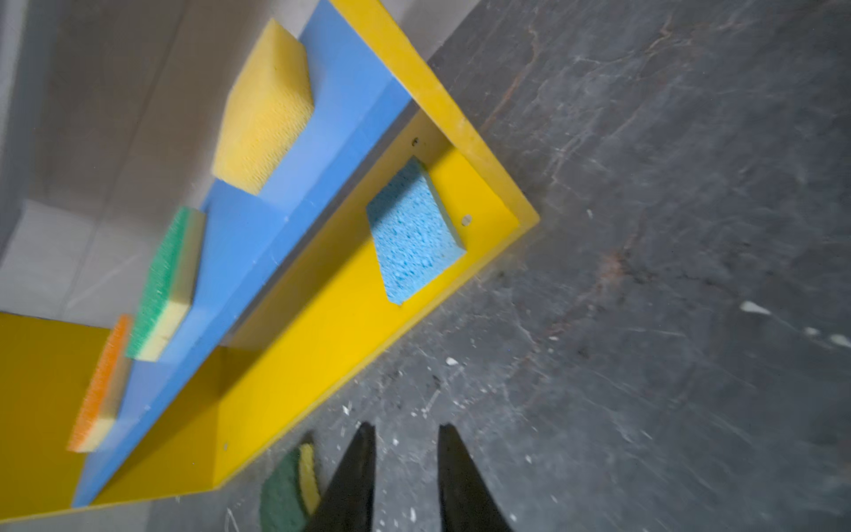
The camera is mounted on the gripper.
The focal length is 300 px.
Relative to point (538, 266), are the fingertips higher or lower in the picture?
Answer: Lower.
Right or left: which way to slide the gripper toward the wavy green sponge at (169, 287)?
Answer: Left.
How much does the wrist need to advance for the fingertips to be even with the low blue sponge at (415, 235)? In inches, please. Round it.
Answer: 7 in.
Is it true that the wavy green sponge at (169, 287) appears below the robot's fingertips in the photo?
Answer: No.
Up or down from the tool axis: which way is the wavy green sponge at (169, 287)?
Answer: Down.
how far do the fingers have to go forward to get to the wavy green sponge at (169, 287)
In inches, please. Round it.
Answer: 5 in.
